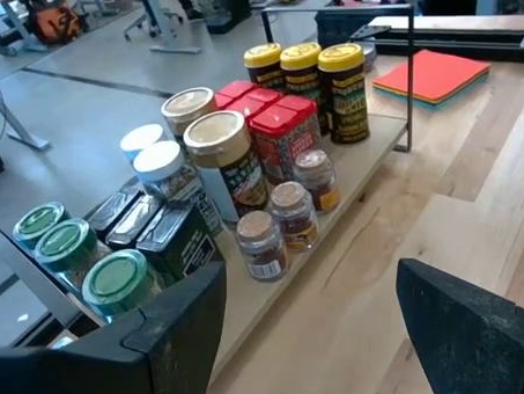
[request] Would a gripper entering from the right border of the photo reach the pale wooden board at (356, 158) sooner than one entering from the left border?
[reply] Yes.
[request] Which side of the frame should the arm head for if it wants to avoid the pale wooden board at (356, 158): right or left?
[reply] Left.
